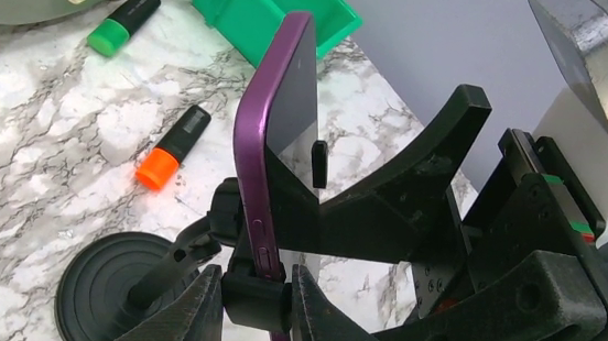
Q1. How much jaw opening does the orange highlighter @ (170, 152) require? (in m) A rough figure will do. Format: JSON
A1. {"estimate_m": 0.03}

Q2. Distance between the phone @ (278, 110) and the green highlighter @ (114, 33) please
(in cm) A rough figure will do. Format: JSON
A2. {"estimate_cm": 36}

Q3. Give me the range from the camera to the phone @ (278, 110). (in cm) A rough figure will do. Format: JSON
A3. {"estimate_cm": 12}

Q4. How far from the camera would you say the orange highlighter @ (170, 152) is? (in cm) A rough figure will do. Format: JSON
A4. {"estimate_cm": 39}

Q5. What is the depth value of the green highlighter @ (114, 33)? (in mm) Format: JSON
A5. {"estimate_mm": 405}

